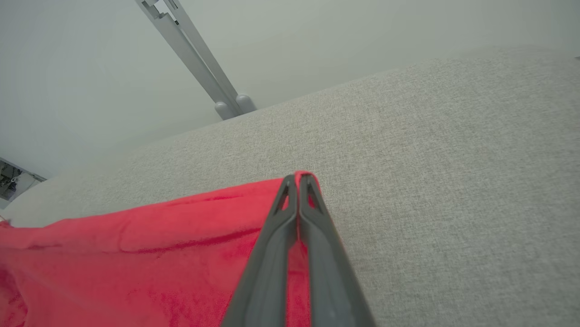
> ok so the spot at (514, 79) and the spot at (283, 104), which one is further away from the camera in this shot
The spot at (283, 104).
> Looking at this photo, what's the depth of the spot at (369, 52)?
52.4cm.
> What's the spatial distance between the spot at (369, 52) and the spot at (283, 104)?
33.3cm.
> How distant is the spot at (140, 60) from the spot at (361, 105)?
56.0cm.
